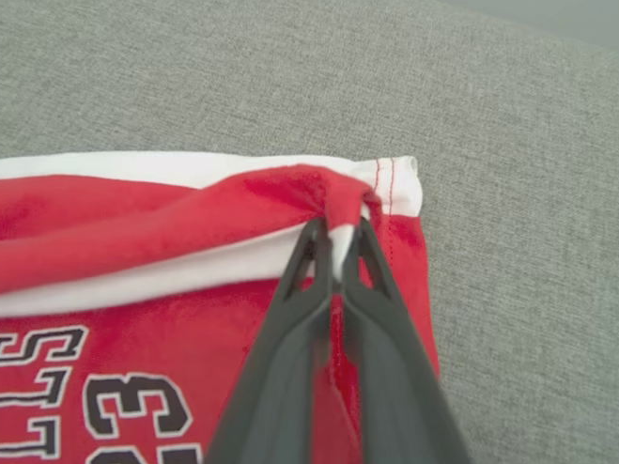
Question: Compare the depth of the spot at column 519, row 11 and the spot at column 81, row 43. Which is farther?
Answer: It would be the spot at column 519, row 11.

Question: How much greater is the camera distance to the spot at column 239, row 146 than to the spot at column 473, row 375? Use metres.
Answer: The gap is 0.026 metres.

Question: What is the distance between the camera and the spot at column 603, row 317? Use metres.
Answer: 0.161 metres from the camera.

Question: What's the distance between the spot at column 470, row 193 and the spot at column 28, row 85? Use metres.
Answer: It's about 0.180 metres.

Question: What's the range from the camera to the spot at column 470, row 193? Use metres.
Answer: I'd estimate 0.177 metres.

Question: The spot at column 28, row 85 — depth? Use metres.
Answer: Approximately 0.182 metres.

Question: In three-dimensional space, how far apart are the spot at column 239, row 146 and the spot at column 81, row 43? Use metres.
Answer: 0.087 metres or so.

